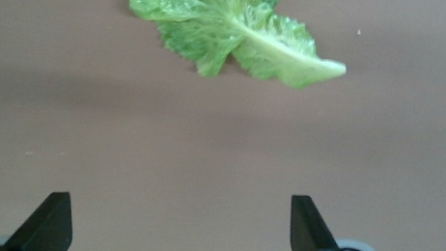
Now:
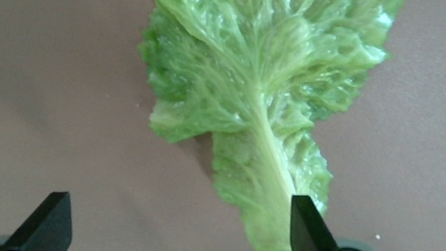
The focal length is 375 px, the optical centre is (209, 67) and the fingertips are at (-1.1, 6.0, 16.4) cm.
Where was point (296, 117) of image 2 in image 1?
[259, 13]
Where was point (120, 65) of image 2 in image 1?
[165, 61]
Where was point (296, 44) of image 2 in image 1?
out of view
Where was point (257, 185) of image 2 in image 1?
[270, 59]
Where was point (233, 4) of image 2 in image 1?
out of view
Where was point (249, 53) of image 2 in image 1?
[211, 6]
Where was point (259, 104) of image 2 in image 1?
[236, 24]
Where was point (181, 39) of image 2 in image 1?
[180, 26]
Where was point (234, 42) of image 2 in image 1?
[201, 8]
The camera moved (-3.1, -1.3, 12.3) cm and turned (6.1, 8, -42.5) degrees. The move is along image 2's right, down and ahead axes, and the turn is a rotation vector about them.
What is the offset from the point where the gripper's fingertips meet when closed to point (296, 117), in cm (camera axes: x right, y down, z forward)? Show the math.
Match in image 1: (259, 13)
Lens distortion: small
Corrected for the turn = (259, 13) rotated by (-6.1, -8, 42.5) degrees = (220, 79)
Shift in x = 220 - 296 = -76 px
Pixels from centre = 220 - 209 = 11 px
Depth = (focal length * move right - pixels from centre * move ahead) / shift = (375 * (-3.1) - 11 * 12.3) / (-76) = (-1162.5 - 135.3) / (-76) = -1297.8 / (-76) = 17.1 cm
Right of the camera = (x - centre x) * depth / focal length = (296 - 209) * 17.1 / 375 = 4.0 cm
Down from the camera = (y - centre y) * depth / focal length = (117 - 67) * 17.1 / 375 = 2.3 cm
From the fingertips = (right, down, depth) - fingertips = (4.0, 2.3, 17.1) - (-1.1, 6.0, 16.4) = (5.1, -3.7, 0.7) cm
Between the fingers? no
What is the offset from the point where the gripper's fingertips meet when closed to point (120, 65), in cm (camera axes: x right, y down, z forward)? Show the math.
Match in image 1: (165, 61)
Lens distortion: small
Corrected for the turn = (165, 61) rotated by (-6.1, -8, 42.5) degrees = (117, 50)
Shift in y = 50 - 65 = -15 px
Pixels from centre = 50 - 67 = -17 px
Depth = (focal length * move down - pixels from centre * move ahead) / shift = (375 * (-1.3) - (-17) * 12.3) / (-15) = (-487.5 - (-209.1)) / (-15) = -278.4 / (-15) = 18.6 cm
Right of the camera = (x - centre x) * depth / focal length = (120 - 209) * 18.6 / 375 = -4.4 cm
Down from the camera = (y - centre y) * depth / focal length = (65 - 67) * 18.6 / 375 = -0.1 cm
From the fingertips = (right, down, depth) - fingertips = (-4.4, -0.1, 18.6) - (-1.1, 6.0, 16.4) = (-3.3, -6.1, 2.2) cm
Between the fingers? no
